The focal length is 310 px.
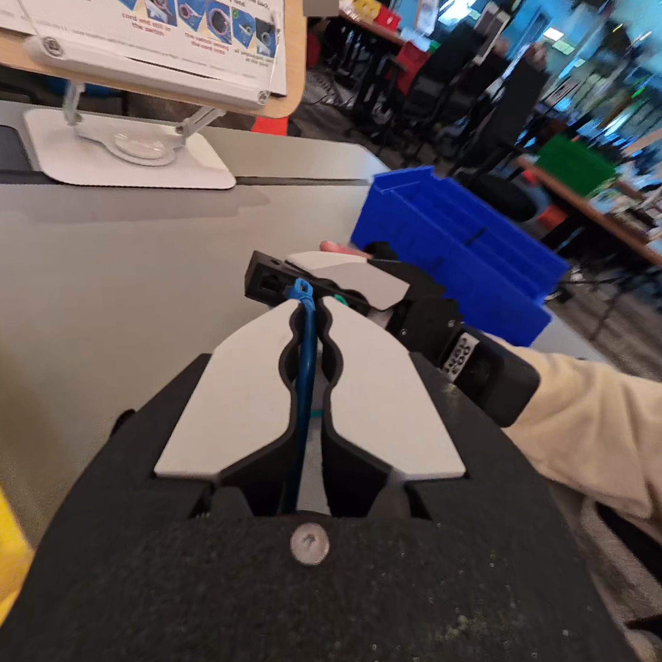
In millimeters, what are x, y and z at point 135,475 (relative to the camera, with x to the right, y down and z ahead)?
(-39, 29, 61)

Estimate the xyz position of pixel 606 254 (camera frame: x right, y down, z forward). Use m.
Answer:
(1.290, -0.367, 1.548)

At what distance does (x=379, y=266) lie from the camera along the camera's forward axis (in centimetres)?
22.5

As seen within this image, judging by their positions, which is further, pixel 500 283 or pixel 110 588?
pixel 500 283

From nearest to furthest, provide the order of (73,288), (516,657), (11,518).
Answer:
(516,657) → (11,518) → (73,288)

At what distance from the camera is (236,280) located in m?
0.344

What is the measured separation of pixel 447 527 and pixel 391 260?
214 millimetres

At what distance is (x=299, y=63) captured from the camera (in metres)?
0.383

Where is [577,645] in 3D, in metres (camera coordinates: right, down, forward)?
(0.031, 0.040, 0.042)

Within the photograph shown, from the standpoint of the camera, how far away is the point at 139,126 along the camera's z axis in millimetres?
441

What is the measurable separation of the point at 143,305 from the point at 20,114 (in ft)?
1.105

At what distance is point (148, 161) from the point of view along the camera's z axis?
39.5 cm

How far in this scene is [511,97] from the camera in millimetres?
1743

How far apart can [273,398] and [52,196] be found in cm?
39.3

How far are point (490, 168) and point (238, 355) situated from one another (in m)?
2.201

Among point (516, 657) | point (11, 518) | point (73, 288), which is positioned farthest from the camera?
point (73, 288)

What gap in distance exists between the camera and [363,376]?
8.7 centimetres

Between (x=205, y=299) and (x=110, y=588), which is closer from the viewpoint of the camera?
(x=110, y=588)

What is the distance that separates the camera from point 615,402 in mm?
333

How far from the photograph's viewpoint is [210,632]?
0.133 feet

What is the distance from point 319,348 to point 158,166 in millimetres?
345

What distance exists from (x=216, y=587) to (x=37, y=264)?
334 millimetres

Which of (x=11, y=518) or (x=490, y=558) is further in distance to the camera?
(x=11, y=518)
